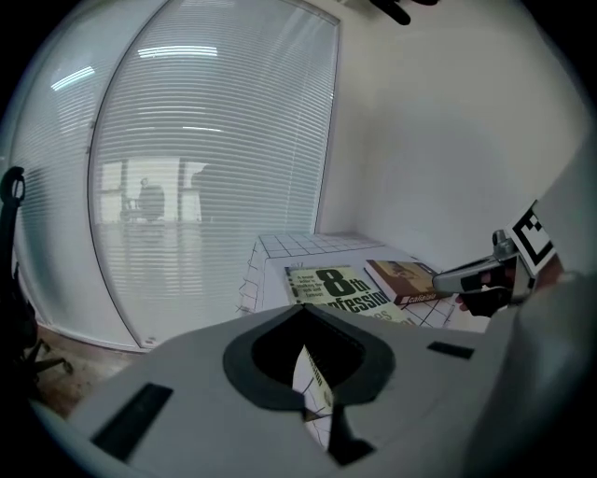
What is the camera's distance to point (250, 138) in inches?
18.77

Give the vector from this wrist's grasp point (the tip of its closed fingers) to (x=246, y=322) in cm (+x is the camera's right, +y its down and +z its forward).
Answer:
(-4.0, -0.1, -3.5)

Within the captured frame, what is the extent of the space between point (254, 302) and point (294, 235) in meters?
0.36

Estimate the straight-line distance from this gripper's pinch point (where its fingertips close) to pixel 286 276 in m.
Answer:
0.16

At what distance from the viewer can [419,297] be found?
0.25 metres

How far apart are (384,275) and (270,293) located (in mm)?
302

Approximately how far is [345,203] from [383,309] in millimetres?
639

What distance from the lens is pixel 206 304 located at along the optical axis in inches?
22.77

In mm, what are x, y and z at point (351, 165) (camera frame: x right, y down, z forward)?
(278, -386, 688)

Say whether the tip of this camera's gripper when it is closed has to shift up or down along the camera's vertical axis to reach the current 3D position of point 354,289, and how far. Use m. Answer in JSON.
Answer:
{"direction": "down", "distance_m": 0.046}

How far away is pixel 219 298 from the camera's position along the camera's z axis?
59.9 cm

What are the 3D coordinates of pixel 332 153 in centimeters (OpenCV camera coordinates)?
(16.2, -41.2, 62.6)

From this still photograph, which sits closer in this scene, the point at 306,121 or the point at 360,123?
the point at 306,121

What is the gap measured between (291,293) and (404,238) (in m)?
0.62

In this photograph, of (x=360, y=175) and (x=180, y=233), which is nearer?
(x=180, y=233)

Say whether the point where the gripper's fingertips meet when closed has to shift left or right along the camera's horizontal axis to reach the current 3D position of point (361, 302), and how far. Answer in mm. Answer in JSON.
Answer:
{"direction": "right", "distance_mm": 96}

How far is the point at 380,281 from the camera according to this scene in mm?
305

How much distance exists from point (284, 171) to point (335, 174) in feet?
0.86

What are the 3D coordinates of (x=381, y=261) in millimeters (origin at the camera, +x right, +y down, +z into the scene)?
(246, 74, 384)

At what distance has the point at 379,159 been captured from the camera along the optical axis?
657 millimetres

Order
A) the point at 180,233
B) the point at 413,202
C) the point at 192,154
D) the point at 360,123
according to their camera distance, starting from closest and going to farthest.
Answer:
the point at 192,154 → the point at 180,233 → the point at 413,202 → the point at 360,123

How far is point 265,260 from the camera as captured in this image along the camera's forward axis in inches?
16.27

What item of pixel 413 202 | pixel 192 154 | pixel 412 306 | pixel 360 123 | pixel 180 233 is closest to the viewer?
pixel 412 306

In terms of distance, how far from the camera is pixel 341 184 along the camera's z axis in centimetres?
69.9

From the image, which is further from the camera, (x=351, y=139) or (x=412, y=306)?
(x=351, y=139)

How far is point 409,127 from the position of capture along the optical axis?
47.6 cm

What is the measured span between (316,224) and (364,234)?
306 millimetres
